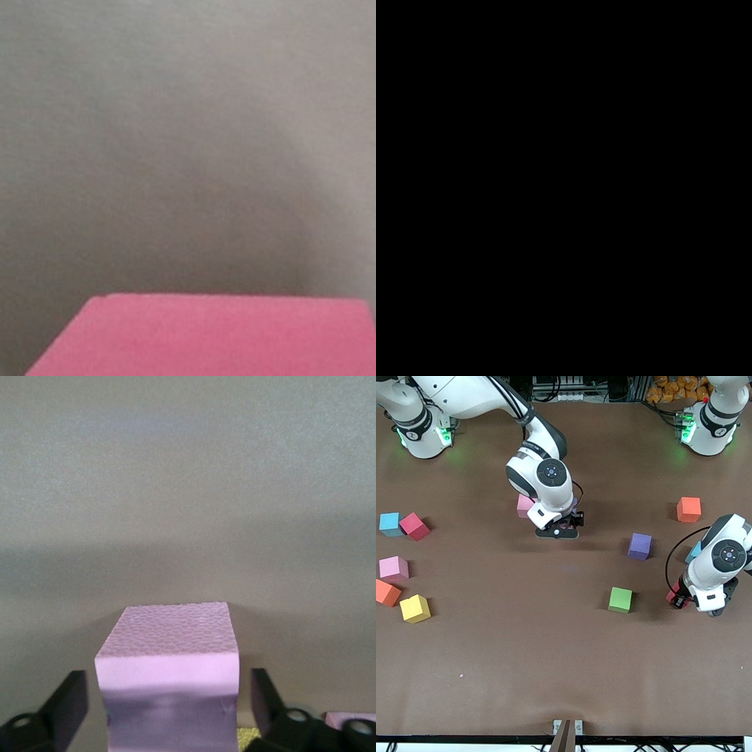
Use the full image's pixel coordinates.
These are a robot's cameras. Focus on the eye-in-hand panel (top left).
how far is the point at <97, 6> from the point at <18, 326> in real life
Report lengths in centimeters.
8.2 centimetres
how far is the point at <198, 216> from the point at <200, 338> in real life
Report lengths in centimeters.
5.2 centimetres
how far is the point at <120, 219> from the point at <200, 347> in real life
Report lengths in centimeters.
6.2 centimetres
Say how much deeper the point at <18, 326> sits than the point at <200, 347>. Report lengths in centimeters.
6.2 centimetres
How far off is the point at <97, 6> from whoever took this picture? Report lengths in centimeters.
18.1 centimetres
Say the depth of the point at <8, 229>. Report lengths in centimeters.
19.1 centimetres
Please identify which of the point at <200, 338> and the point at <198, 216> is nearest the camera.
the point at <200, 338>
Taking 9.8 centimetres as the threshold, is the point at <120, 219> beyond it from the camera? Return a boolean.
true
